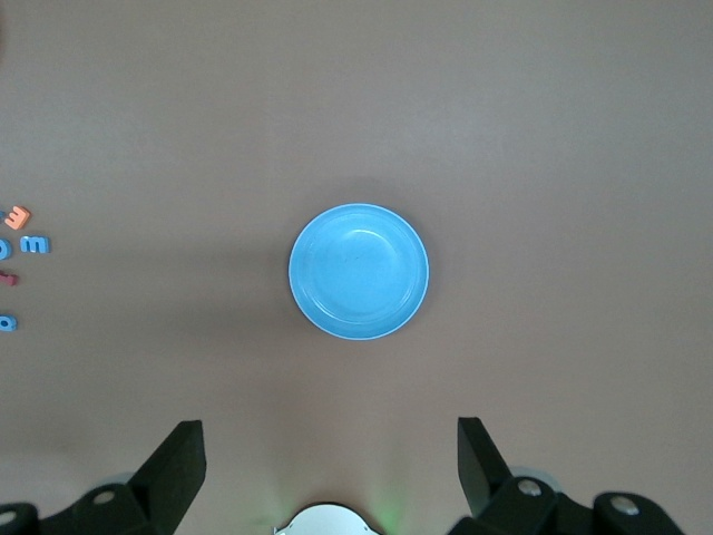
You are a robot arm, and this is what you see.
1. What's the length of the vector from the spot at pixel (609, 174) to the spot at pixel (387, 148)? In cm, please. Round it.
31
2. The spot at pixel (507, 264) is how far from the camera? In cm, please. Round it.
62
3. what depth is the spot at pixel (609, 174) at
In cm, please. Round it.
59
4. Which has the larger distance to the camera, the spot at pixel (451, 158) or the spot at pixel (183, 448)?
spot at pixel (451, 158)
5. Compute the depth of the spot at pixel (403, 398) in camera coordinates. In cm, please. Round it.
67
6. Where along the depth axis is the spot at pixel (324, 405), counting from the camera? In cm, please. Round it.
68
7. The spot at pixel (451, 158) to the spot at pixel (507, 264), how far? In cm, please. Round it.
17
8. Judge whether the spot at pixel (387, 148) lies more than 30 cm away from the camera. (yes/no)
Yes.
